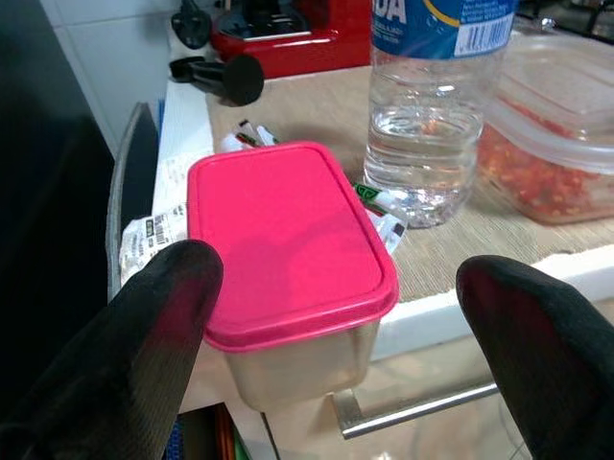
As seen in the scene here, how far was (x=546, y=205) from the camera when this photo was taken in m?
0.224

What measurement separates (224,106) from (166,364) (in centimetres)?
36.1

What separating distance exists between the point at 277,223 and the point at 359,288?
45 mm

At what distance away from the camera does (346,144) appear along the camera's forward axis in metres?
0.328

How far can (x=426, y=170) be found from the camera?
0.671ft

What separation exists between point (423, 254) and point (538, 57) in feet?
0.626

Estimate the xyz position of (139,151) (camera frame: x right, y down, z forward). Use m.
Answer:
(-0.218, -0.100, 0.495)

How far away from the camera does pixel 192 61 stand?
434 mm

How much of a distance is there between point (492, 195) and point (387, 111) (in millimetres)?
115

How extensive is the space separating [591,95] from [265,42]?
0.310 metres

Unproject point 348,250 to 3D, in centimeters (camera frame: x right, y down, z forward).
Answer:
(1.4, 0.7, 14.4)

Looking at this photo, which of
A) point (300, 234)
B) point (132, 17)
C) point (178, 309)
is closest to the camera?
point (178, 309)

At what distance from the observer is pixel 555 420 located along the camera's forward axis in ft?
0.213

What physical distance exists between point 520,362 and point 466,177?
0.162 metres

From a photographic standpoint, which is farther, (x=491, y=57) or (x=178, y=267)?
(x=491, y=57)

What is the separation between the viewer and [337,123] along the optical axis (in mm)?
356

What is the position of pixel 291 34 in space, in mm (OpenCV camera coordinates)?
(-22, -221, 438)

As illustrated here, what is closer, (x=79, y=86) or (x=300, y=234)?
(x=300, y=234)

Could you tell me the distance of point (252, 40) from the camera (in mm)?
428

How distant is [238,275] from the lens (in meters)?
0.138

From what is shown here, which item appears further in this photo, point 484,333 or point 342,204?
point 342,204

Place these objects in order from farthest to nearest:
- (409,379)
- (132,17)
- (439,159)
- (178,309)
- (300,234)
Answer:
(132,17)
(409,379)
(439,159)
(300,234)
(178,309)

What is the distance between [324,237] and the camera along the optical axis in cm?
15.0
